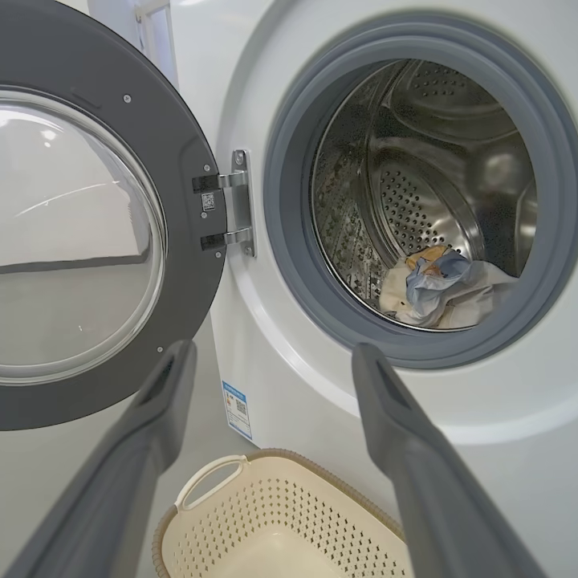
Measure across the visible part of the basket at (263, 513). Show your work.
Actual span ≈ 25.1 cm
Edge pixels: (167, 513), (384, 513)
Apparent span = 384 - 167 = 217 px
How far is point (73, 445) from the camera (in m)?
0.742
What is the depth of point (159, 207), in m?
0.433
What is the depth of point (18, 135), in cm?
35.0
